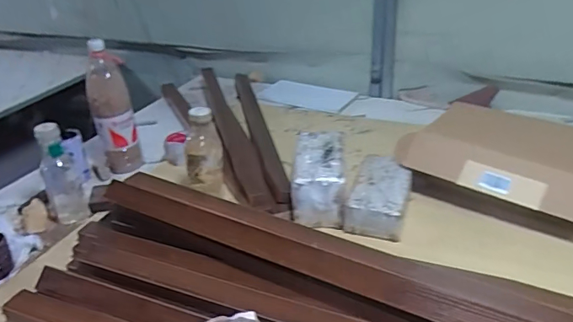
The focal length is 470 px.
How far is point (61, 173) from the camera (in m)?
0.895
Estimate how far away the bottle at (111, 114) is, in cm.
108.0
